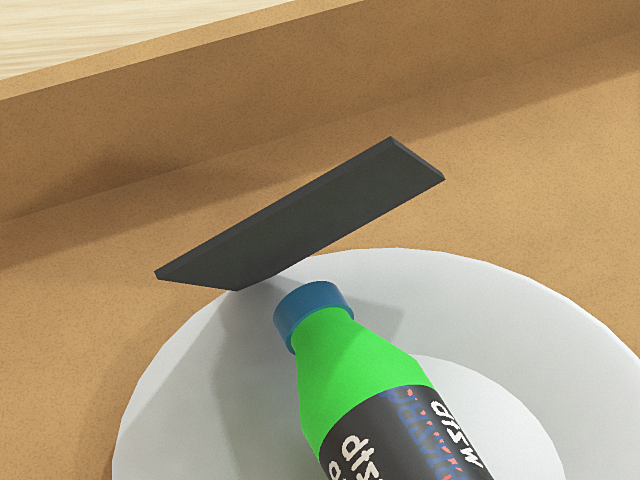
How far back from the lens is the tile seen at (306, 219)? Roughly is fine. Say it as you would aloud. fifty-three centimetres
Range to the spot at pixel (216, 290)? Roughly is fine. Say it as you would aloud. sixty-two centimetres
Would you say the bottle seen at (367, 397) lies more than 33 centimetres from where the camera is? yes
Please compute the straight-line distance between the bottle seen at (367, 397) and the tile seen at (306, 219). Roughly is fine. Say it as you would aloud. seven centimetres
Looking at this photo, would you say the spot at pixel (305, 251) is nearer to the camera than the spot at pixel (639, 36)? yes
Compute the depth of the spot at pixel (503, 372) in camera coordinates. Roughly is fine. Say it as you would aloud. fifty-nine centimetres
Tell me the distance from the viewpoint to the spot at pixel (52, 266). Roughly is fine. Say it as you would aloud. sixty-two centimetres
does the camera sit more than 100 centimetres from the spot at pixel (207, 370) no
